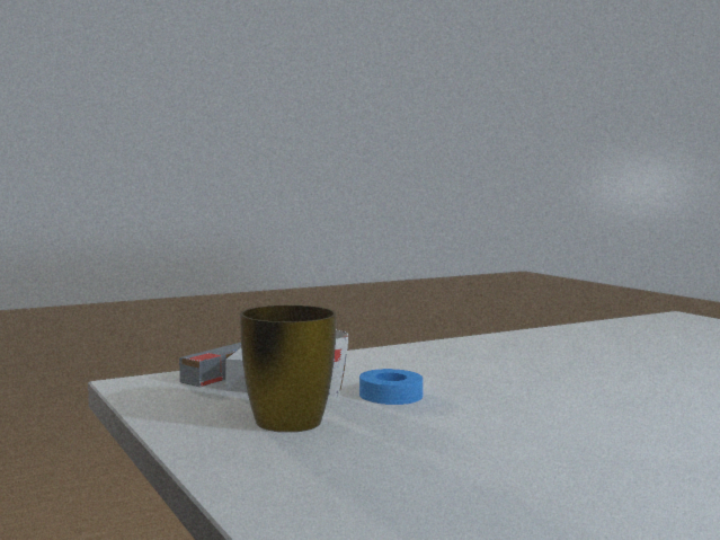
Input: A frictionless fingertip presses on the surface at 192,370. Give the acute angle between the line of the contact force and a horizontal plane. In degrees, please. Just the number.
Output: 0
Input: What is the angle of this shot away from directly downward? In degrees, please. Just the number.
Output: 83
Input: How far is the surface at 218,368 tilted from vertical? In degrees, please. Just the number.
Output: 0
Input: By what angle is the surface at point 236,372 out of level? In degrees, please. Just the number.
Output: 90
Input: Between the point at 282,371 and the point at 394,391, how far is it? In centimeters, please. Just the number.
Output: 14.5
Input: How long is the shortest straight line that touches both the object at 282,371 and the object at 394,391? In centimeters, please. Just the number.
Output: 6.3
